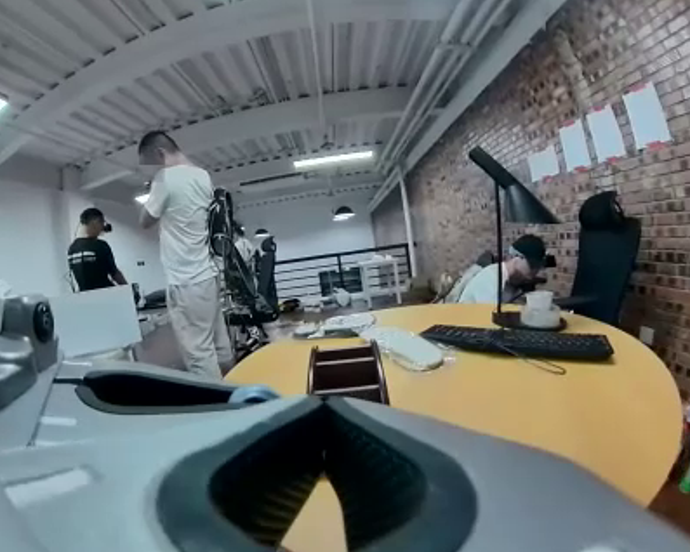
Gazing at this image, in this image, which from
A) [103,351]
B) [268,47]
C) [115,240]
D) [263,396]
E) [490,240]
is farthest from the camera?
[115,240]

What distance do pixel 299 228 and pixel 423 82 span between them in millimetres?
3402

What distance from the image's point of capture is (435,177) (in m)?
3.832

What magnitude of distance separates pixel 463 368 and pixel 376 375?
262 mm

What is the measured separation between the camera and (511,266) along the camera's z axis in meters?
1.472

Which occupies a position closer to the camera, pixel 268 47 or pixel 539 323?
pixel 539 323

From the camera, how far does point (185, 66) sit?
1.880 m

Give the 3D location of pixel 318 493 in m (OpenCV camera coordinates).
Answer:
(-0.027, 0.257, 0.259)

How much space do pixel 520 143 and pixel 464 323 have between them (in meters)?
2.029

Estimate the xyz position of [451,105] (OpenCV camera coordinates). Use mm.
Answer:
(1357, -2126, 2834)

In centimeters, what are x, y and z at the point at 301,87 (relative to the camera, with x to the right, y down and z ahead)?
(-50.0, -228.8, 273.1)

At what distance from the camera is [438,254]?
4.191m

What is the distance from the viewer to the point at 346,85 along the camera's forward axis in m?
2.863

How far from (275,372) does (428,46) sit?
3299 millimetres

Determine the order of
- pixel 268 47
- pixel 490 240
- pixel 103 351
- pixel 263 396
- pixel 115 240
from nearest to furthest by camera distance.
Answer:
pixel 263 396 < pixel 103 351 < pixel 268 47 < pixel 490 240 < pixel 115 240

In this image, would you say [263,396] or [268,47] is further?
[268,47]

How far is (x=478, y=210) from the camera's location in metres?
2.822

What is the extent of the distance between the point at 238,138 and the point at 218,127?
1.098ft

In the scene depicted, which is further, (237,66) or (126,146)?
(126,146)

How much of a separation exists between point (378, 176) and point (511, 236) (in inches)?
130.57

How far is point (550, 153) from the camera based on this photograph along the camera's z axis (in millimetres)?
1592

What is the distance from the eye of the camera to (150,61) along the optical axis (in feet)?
4.532

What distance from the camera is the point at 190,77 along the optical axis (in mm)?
2056
